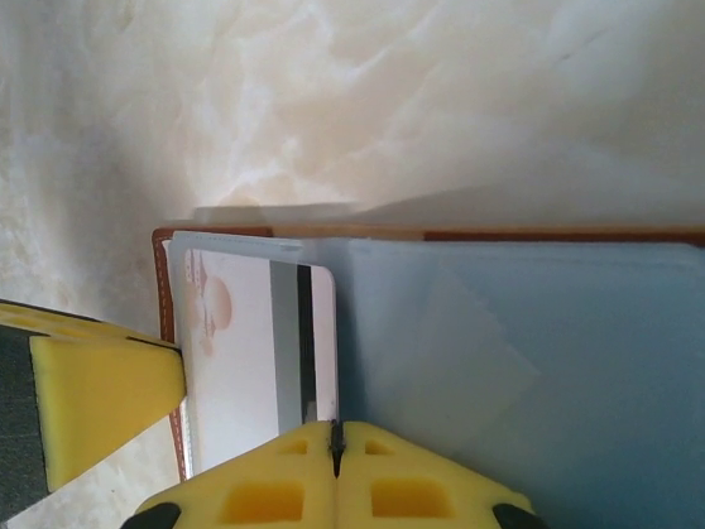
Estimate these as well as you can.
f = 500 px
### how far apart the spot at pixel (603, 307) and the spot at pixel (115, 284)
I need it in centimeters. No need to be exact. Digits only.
17

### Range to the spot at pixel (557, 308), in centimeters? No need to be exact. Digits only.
7

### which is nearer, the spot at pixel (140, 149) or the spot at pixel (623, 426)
spot at pixel (623, 426)

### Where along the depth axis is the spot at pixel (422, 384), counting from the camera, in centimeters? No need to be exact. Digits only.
9

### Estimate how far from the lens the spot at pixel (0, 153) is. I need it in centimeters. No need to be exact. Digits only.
26

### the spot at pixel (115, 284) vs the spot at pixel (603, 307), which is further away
spot at pixel (115, 284)

